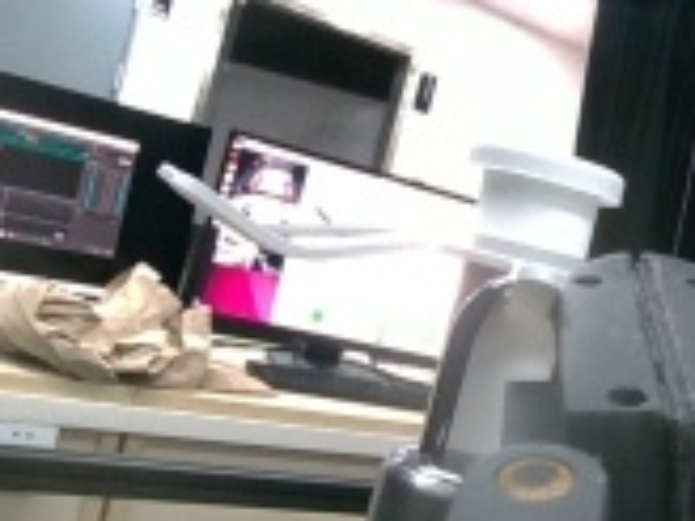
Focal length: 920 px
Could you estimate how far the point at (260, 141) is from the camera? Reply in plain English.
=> Maybe 1.76 meters.
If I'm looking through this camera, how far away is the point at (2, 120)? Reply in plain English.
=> Somewhere near 1.64 meters.
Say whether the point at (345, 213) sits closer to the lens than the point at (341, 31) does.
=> Yes
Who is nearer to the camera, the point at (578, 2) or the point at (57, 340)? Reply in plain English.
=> The nearer one is the point at (57, 340).
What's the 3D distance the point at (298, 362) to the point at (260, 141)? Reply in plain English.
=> Straight line: 0.42 meters.
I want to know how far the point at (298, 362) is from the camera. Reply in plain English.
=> Approximately 1.82 meters.
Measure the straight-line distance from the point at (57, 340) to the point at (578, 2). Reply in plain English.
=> Roughly 3.99 meters in a straight line.
